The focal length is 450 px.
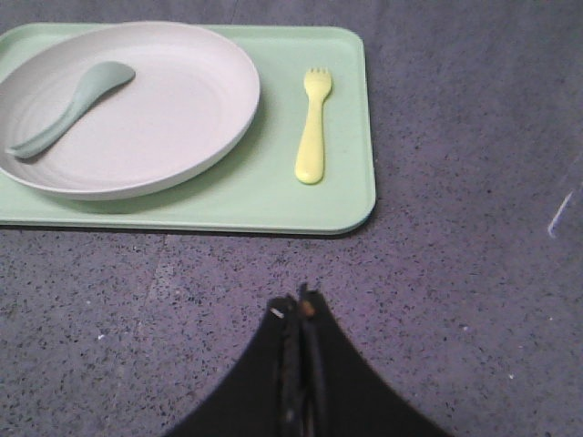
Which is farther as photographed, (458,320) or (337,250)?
(337,250)

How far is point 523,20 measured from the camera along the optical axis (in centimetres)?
50.3

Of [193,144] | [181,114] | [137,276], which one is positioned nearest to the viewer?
[137,276]

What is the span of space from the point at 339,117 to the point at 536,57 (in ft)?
0.74

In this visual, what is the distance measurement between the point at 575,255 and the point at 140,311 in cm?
28.7

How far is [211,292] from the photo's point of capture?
29.0cm

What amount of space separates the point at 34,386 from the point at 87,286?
65mm

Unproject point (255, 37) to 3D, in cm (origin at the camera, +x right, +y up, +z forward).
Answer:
(-3.6, 18.3, 48.4)

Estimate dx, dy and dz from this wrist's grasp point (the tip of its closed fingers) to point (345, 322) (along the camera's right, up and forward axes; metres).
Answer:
(0.032, -0.038, 0.158)

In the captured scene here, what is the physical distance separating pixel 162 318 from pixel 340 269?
11.8 cm

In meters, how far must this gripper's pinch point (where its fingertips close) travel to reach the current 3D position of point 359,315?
0.17

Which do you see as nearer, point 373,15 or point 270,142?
point 270,142

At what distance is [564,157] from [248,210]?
0.839ft

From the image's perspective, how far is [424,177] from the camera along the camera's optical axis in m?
0.35

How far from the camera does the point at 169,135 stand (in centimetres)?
38.6

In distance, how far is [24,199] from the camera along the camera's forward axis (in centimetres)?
34.4

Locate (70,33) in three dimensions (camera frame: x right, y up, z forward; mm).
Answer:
(-237, 190, 492)

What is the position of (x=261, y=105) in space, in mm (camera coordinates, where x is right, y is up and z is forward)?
(-25, 95, 413)

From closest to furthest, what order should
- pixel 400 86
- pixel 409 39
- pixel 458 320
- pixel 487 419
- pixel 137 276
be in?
pixel 487 419 → pixel 458 320 → pixel 137 276 → pixel 400 86 → pixel 409 39

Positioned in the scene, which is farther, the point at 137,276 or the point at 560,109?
the point at 560,109

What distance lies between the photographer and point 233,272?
0.983 feet

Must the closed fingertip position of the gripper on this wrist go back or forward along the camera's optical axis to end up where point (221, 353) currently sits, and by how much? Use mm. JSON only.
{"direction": "forward", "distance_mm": 147}

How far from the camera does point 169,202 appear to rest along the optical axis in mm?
338

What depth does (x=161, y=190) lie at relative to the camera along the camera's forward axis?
34.6 centimetres

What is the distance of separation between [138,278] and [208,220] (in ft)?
0.20

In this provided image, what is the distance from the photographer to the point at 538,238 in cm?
31.2

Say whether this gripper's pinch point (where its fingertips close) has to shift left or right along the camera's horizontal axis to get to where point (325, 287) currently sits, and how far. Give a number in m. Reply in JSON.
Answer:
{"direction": "right", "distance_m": 0.021}
